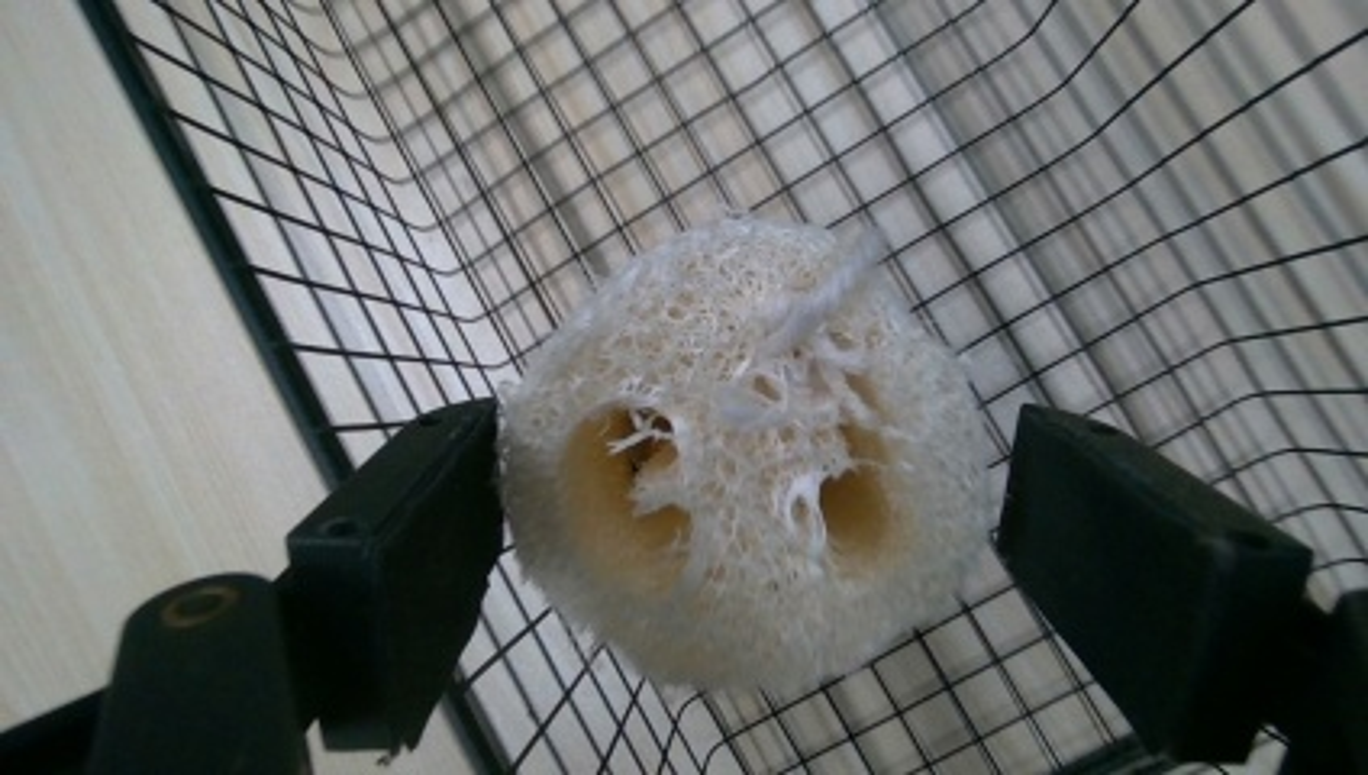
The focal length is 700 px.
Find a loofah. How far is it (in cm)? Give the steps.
Pixel: (743, 434)
Endpoints: (541, 587), (938, 346)
Span in the image = √((938 − 541)² + (587 − 346)²) = 464 px
True span ≈ 5.4 cm
Distance from the camera = focal length × true span / span in the image = 700 × 5.4 / 464 = 8.1 cm
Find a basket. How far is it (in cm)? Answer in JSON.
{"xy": [1095, 156], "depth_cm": 15.7}
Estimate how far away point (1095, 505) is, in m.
0.075
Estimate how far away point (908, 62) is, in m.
0.163
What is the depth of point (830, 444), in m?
0.080
